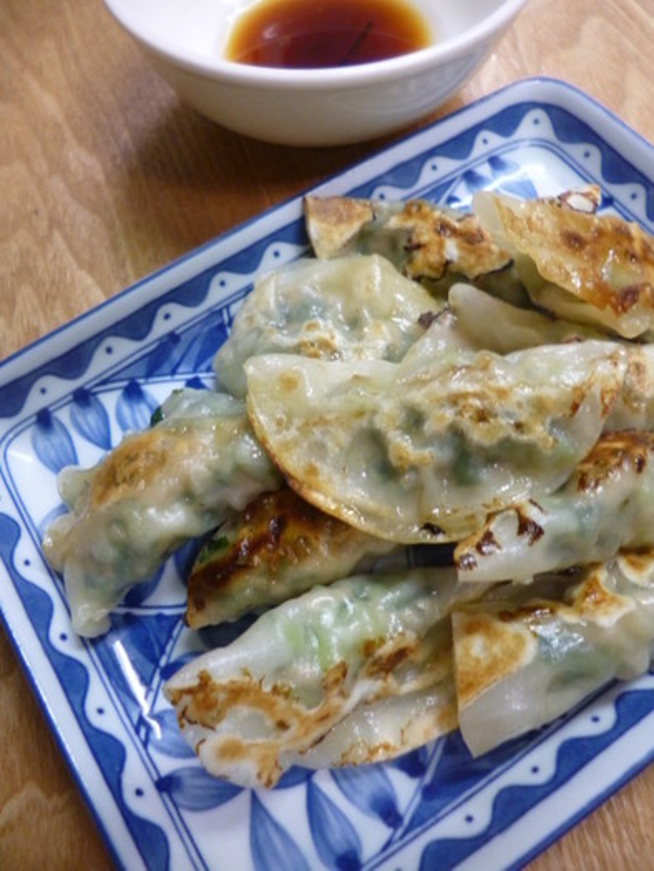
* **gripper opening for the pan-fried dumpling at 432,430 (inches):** 1.9
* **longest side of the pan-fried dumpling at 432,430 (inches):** 3.3
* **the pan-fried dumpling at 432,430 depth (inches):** 13.1
